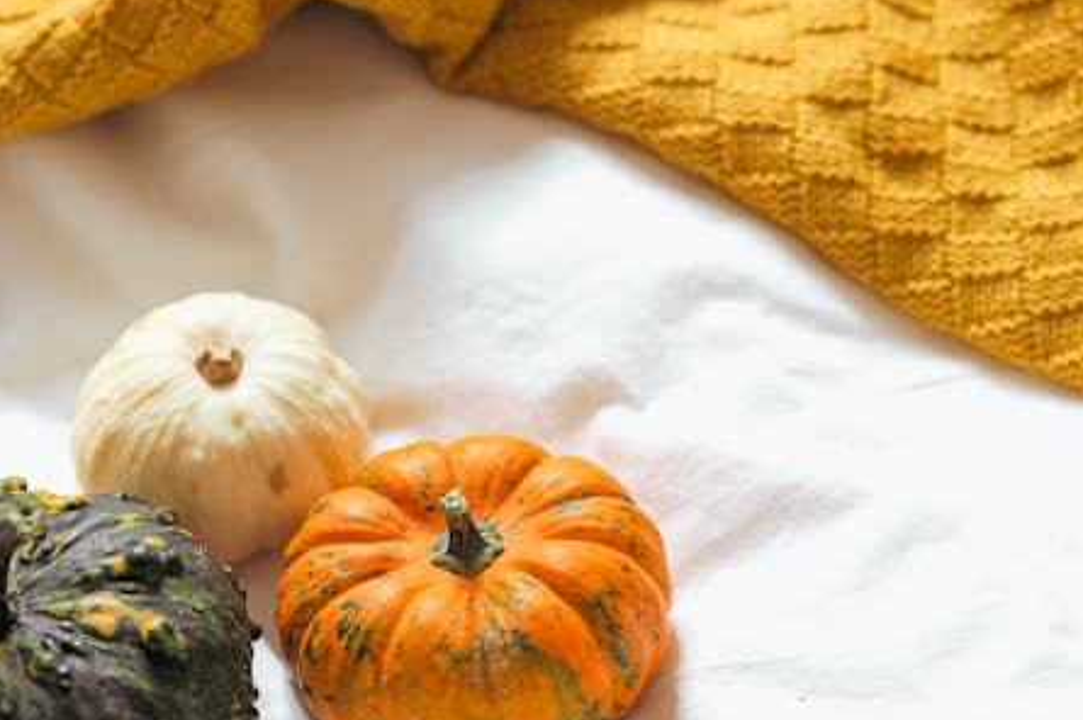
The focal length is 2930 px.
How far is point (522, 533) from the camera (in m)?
0.765
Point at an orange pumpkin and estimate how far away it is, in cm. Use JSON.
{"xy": [473, 606], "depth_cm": 73.3}
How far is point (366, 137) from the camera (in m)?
0.898
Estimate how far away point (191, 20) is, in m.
0.872
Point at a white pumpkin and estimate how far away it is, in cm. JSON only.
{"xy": [222, 419], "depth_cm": 79.3}
